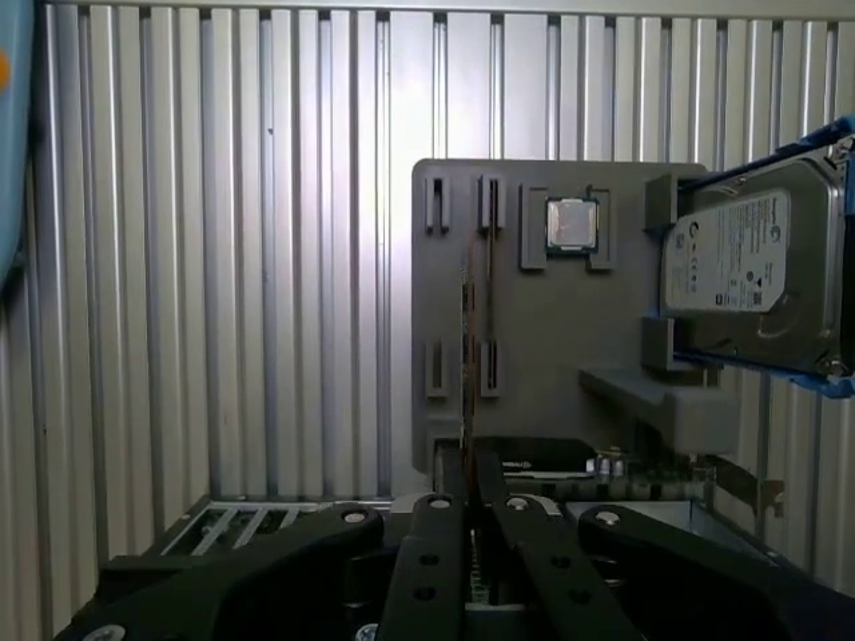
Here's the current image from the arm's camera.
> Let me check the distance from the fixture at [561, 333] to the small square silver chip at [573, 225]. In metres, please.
Straight line: 0.072 m.
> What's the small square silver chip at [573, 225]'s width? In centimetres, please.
About 3.3 cm, judging by the image.
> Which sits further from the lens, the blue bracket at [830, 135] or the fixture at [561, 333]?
My answer is the fixture.
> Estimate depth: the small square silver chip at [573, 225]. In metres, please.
Roughly 0.345 m.
